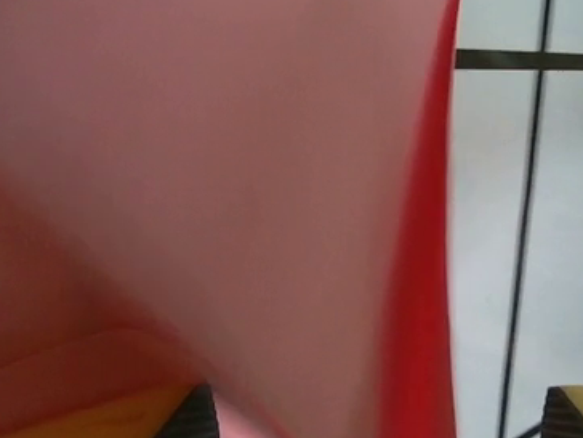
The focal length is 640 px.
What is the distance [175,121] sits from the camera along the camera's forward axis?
0.089 meters

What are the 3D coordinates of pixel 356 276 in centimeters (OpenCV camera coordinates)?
(1.2, 1.0, 11.7)

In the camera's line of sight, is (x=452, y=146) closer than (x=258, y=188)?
No

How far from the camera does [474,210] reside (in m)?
0.133

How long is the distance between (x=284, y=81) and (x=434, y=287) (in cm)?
5.8

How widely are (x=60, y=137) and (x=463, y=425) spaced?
11.4 cm

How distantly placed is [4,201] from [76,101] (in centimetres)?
1.4

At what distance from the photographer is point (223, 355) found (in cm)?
10.4

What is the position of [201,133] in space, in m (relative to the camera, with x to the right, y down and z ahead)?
(-0.013, -0.012, 0.092)

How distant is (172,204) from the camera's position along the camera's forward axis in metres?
0.092

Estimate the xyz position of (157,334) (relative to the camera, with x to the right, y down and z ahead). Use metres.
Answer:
(-0.019, 0.017, 0.096)

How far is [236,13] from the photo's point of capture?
9.0cm

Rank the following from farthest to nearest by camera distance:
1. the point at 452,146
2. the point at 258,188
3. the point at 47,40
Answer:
the point at 452,146 > the point at 258,188 > the point at 47,40

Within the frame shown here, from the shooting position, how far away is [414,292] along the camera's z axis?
127 mm

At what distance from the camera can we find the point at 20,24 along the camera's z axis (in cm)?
7.5

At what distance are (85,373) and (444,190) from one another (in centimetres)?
7.3

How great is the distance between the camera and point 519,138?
0.136 meters

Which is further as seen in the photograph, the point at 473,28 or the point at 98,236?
the point at 473,28

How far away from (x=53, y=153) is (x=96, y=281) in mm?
18

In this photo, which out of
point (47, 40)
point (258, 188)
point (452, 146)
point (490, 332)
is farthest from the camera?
point (490, 332)

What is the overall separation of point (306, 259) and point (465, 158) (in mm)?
42

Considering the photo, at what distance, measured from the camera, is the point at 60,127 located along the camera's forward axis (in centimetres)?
8.1

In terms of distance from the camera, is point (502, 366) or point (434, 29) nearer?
point (434, 29)
